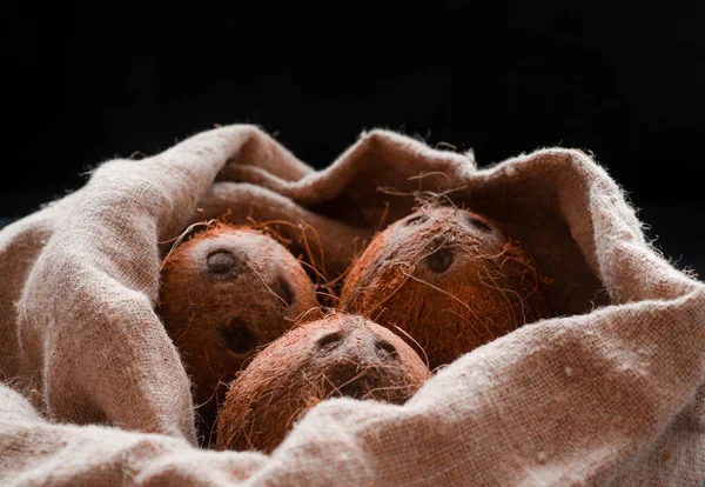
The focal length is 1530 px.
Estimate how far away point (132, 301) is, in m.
0.775
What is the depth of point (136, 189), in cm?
87.2
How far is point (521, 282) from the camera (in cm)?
86.7
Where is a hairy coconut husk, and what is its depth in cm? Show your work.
Position in the image: (229, 304)
Opposite edges: (201, 431), (257, 233)
Span in the image = sqrt((257 - 201)**2 + (431 - 233)**2) = 206 px
Actual span ~ 11.6 cm
Depth = focal length * actual span / span in the image = 1530 * 11.6 / 206 = 86.2 cm
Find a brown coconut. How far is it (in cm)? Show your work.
Position in the image: (315, 379)
Opposite edges: (219, 417), (404, 344)
Span in the image = sqrt((404 - 219)**2 + (417 - 344)**2) = 199 px
Actual span ~ 9.9 cm
Depth = focal length * actual span / span in the image = 1530 * 9.9 / 199 = 76.1 cm
